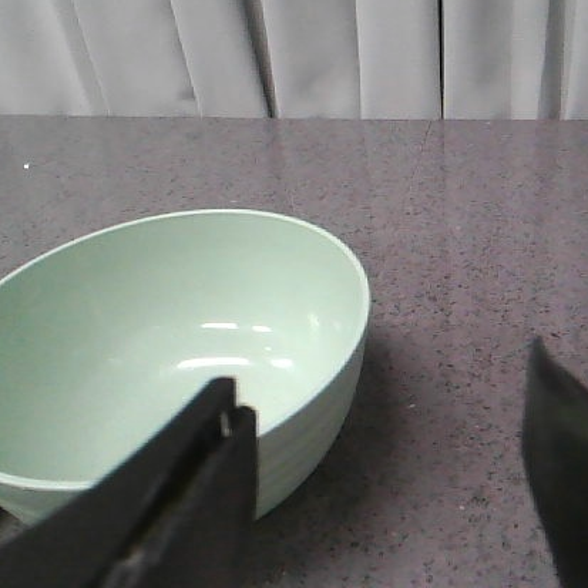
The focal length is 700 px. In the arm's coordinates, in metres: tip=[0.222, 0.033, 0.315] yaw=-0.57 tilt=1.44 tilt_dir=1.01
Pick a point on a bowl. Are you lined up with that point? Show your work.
Bowl: pixel (67, 366)
Spot straight below the gripper: below the image
Error right in the image ~ -0.184 m
Error up in the image ~ 0.217 m
Image right, in the arm's axes = (cos(yaw), sin(yaw)) = (cos(-0.57), sin(-0.57)) = (0.842, -0.540)
Image up, in the arm's axes = (-sin(yaw), cos(yaw)) = (0.540, 0.842)
Move = error right * image right + error up * image up = -0.184 * (0.842, -0.540) + 0.217 * (0.540, 0.842) = (-0.038, 0.282) m
Goal = tip + move = (0.222, 0.033) + (-0.038, 0.282) = (0.184, 0.315) m
Length of the move = sqrt((-0.038)**2 + 0.282**2) = 0.285 m
Lined up (within 0.02 m)? 0.285 >= 0.02, so no
